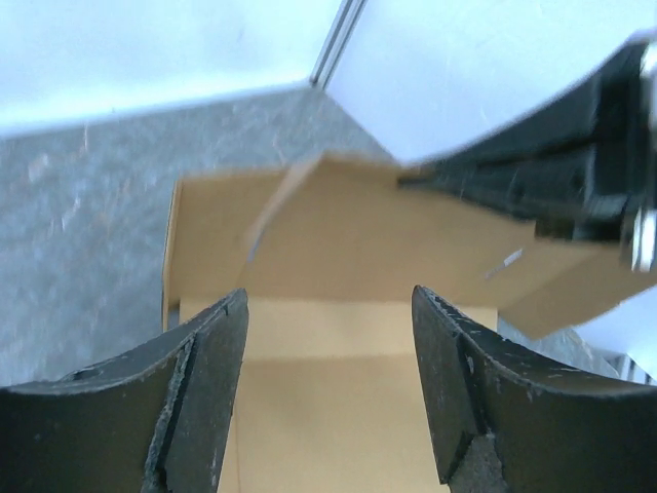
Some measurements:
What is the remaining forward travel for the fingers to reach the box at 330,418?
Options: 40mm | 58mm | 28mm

40mm

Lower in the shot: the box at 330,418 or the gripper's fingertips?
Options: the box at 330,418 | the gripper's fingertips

the box at 330,418

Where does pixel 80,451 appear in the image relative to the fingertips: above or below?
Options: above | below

below

